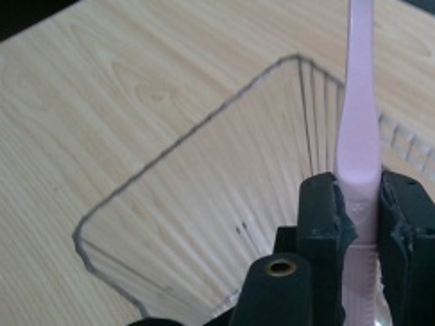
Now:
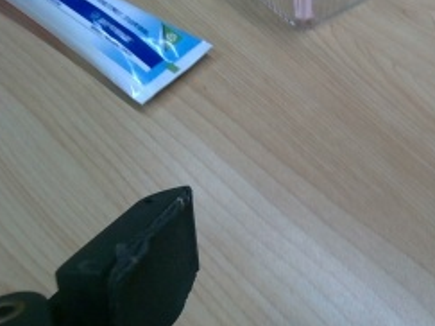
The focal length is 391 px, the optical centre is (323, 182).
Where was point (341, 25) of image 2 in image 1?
out of view
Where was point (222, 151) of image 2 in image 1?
out of view
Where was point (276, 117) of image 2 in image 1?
out of view
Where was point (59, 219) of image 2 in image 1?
out of view
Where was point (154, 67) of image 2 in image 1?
out of view
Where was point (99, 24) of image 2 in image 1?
out of view
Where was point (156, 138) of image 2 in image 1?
out of view
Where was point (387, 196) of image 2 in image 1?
out of view
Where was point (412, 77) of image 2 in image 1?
out of view
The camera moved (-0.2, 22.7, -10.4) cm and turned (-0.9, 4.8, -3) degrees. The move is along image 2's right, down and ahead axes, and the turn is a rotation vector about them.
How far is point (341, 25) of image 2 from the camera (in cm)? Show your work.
In image 1: out of view, so can't triangulate
Estimated depth ~ 26.8 cm
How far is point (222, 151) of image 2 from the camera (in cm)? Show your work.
In image 1: out of view, so can't triangulate
Estimated depth ~ 21.1 cm
